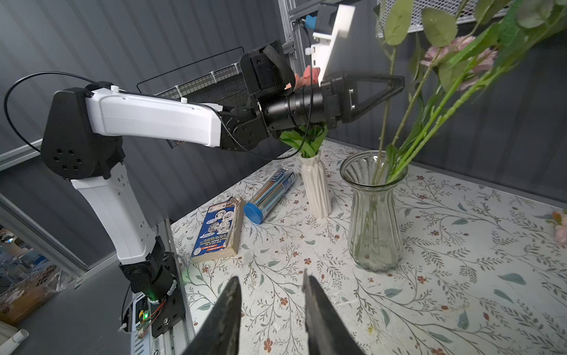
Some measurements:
Measured across, the white vase at pixel (314, 173) comes to 5.4 cm.
The depth of the white vase at pixel (314, 173) is 47.3 cm.
